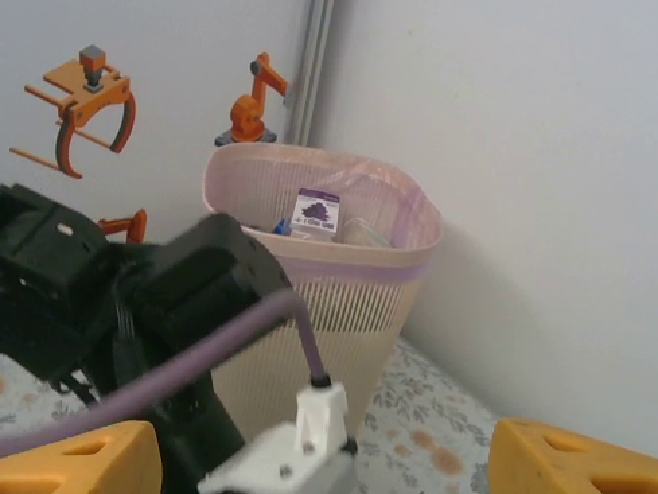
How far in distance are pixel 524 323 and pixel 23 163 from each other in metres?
0.725

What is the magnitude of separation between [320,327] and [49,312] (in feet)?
1.000

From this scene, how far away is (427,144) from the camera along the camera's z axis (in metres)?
0.827

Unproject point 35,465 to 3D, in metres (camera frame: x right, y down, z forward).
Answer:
(-0.041, 0.031, 0.073)

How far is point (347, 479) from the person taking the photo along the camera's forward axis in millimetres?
264

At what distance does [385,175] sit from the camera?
679 mm

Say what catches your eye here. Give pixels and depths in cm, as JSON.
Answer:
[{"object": "bin", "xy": [347, 322], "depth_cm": 52.6}]

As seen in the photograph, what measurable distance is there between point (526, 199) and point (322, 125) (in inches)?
16.83

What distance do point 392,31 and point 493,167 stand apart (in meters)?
0.278

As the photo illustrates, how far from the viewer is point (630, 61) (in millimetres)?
598

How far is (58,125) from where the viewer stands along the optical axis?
2.334ft

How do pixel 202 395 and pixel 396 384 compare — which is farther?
pixel 396 384

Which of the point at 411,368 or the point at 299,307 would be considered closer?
the point at 299,307

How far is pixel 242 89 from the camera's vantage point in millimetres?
873

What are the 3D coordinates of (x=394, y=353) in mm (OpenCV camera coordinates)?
(103, 167, 834)

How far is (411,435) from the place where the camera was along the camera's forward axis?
0.691 metres

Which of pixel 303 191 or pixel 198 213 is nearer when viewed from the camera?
pixel 303 191

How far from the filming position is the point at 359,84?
2.983 ft
